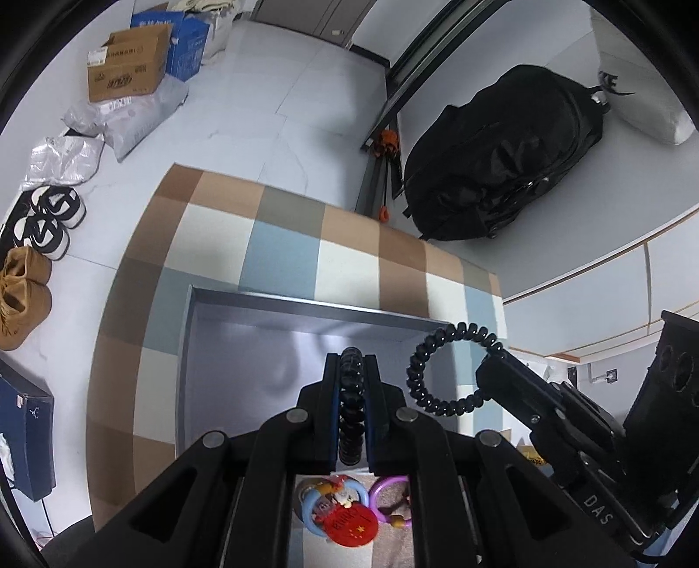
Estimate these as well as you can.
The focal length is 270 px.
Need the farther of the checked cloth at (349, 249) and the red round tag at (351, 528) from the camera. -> the checked cloth
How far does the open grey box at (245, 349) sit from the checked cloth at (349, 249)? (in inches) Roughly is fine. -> 5 inches
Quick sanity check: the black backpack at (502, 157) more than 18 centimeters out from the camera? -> yep
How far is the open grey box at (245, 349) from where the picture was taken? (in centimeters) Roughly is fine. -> 18 centimeters
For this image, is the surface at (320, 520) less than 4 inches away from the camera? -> nope
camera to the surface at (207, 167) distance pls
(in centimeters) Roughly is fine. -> 66 centimeters
